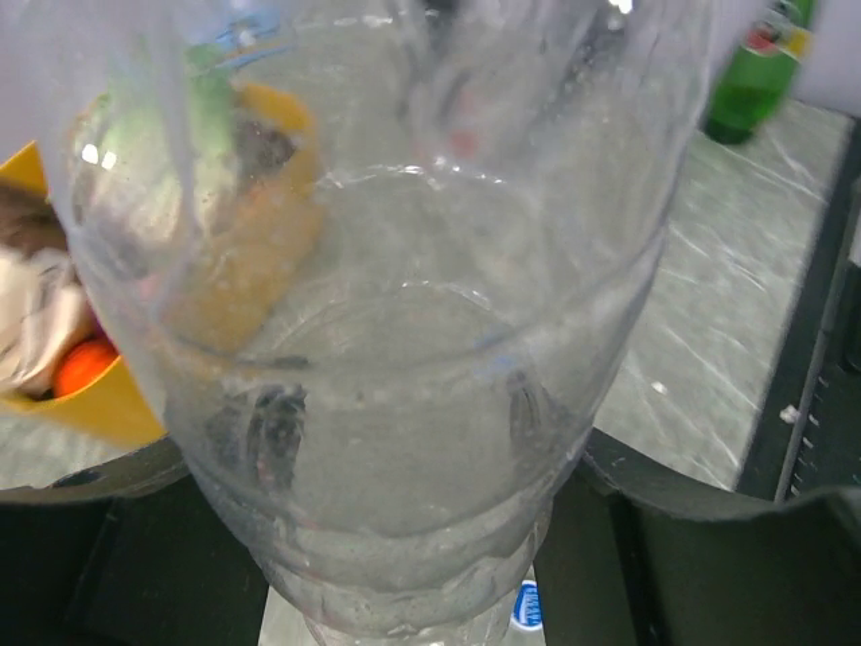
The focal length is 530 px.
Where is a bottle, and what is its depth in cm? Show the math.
Location: (751, 90)
Edge pixels: (736, 55), (790, 85)
Apparent size = √((790 − 736)² + (85 − 55)²) = 62 px
Physical size ≈ 6.0 cm
Depth = focal length × physical size ÷ apparent size = 530 × 6.0 ÷ 62 = 51.3 cm
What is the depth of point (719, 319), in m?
0.450
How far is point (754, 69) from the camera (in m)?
0.492
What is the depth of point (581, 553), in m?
0.083
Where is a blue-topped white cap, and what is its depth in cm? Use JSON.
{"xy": [528, 619], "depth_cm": 33.3}
